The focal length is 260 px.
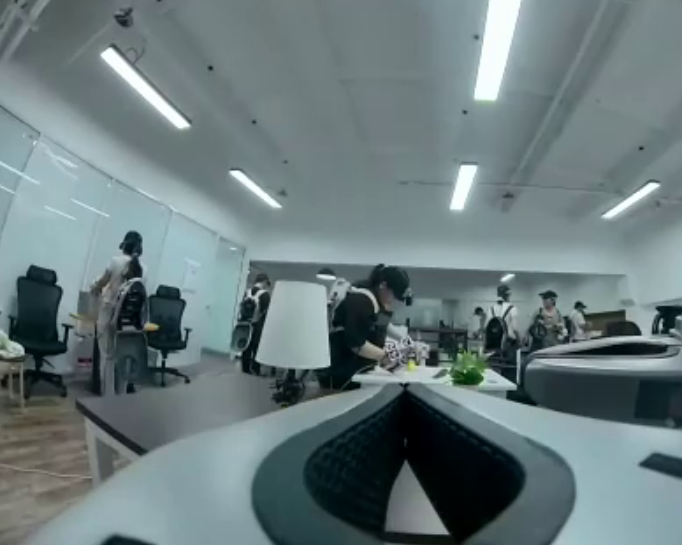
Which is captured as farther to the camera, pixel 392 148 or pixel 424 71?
pixel 392 148

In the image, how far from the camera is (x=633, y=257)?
131.09 inches

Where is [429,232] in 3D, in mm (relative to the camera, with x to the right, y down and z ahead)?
(1674, -757, 4812)

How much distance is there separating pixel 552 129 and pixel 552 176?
1.20 metres

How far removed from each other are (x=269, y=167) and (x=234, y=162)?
0.63m

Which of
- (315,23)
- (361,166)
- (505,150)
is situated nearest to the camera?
(315,23)

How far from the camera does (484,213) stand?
14.854ft

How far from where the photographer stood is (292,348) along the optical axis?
1.752ft

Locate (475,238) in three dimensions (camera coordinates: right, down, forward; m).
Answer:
(2.524, -0.646, 4.562)

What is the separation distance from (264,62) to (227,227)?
3.10m

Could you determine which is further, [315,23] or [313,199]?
[313,199]

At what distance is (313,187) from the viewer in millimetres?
5399

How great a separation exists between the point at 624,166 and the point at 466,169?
2.78m

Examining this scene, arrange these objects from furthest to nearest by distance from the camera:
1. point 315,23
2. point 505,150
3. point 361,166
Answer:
point 361,166, point 505,150, point 315,23

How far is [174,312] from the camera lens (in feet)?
11.53

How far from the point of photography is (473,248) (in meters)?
4.56

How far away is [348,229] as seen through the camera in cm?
523.3

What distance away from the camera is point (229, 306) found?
5338mm

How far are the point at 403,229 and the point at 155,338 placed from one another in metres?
4.36

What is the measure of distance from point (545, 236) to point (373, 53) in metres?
4.42

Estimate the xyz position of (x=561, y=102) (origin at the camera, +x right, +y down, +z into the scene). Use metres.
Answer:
(2.370, -1.915, 1.978)

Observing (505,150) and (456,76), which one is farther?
(505,150)

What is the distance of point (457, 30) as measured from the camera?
5.685 ft
